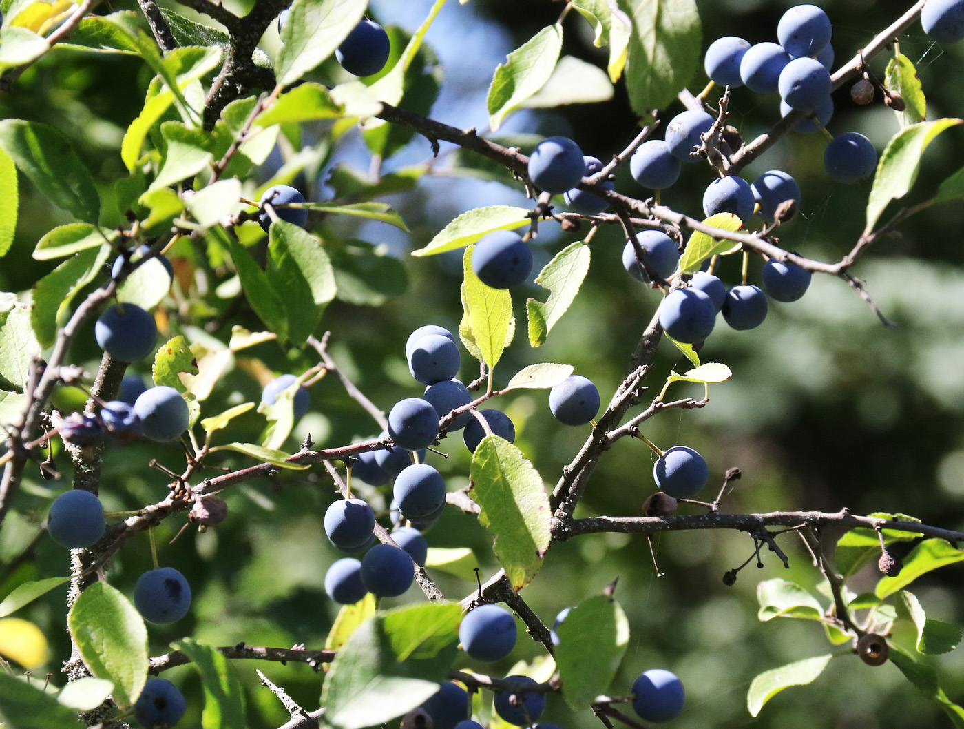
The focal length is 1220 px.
open gripper how much for the ripe sloe fruit at pixel (501, 260) (cm)? 1.2 cm
How wide does the green leaf at pixel (511, 508) measure (cm)? 1.5 cm
how long is the thing, the green leaf at pixel (511, 508)
In cm, please. 3.1 cm
In three-dimensional space, how far apart are the green leaf at pixel (511, 508) and the ripe sloe fruit at pixel (501, 260) (cm)? 5.3 cm
Find the distance between the ripe sloe fruit at pixel (501, 260) and the camera. In cm, please. 26.0 cm
